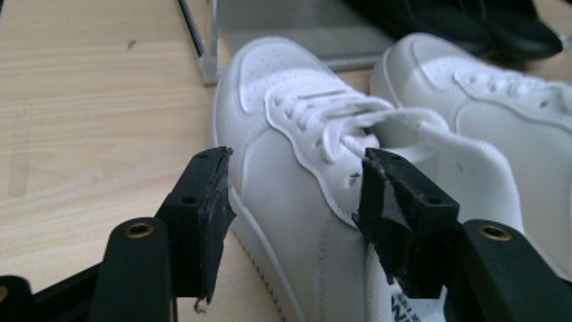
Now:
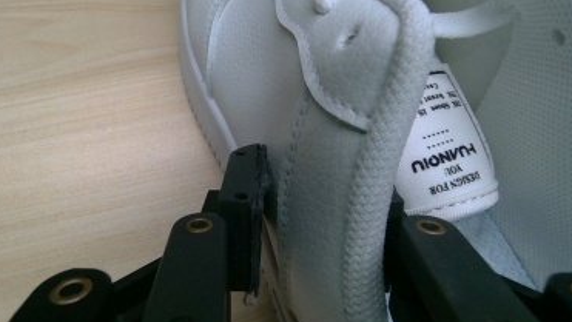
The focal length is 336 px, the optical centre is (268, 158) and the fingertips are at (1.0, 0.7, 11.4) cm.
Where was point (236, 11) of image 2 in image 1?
[262, 149]
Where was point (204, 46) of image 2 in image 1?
[239, 172]
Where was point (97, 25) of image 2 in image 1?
[149, 147]
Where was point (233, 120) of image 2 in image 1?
[269, 230]
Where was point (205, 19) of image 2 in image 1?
[238, 152]
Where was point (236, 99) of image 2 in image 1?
[269, 211]
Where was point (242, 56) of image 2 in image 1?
[268, 178]
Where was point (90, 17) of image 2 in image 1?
[143, 141]
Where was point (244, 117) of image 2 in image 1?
[278, 227]
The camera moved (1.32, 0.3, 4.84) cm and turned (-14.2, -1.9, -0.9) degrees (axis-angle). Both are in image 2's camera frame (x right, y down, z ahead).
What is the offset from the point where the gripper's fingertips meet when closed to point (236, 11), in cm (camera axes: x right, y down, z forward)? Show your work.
Same point in image 1: (262, 149)
Lens distortion: small
Corrected for the turn = (262, 149) rotated by (14.2, 1.9, 0.9) degrees = (274, 63)
Parallax in y = 63 - 11 = 52 px
Pixels from centre = 63 - 158 = -95 px
Depth = (focal length * move down - pixels from centre * move ahead) / parallax = (336 * 0.3 - (-95) * 4.84) / 52 = (100.8 - (-459.8)) / 52 = 560.6 / 52 = 10.8 cm
Right of the camera = (x - centre x) * depth / focal length = (236 - 268) * 10.8 / 336 = -1.0 cm
Down from the camera = (y - centre y) * depth / focal length = (11 - 158) * 10.8 / 336 = -4.7 cm
From the fingertips = (right, down, depth) - fingertips = (-1.0, -4.7, 10.8) - (1.0, 0.7, 11.4) = (-2.0, -5.4, -0.6) cm
Between the fingers? no
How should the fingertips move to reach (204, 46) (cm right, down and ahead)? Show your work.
Same point in image 1: (239, 172)
Lens distortion: small
Corrected for the turn = (239, 172) rotated by (14.2, 1.9, 0.9) degrees = (250, 87)
Parallax in x = 250 - 204 = 46 px
Pixels from centre = 250 - 268 = -18 px
Depth = (focal length * move right - pixels from centre * move ahead) / parallax = (336 * 1.32 - (-18) * 4.84) / 46 = (443.52 - (-87.12)) / 46 = 530.64 / 46 = 11.5 cm
Right of the camera = (x - centre x) * depth / focal length = (204 - 268) * 11.5 / 336 = -2.2 cm
Down from the camera = (y - centre y) * depth / focal length = (46 - 158) * 11.5 / 336 = -3.8 cm
From the fingertips = (right, down, depth) - fingertips = (-2.2, -3.8, 11.5) - (1.0, 0.7, 11.4) = (-3.2, -4.5, 0.1) cm
Between the fingers? no
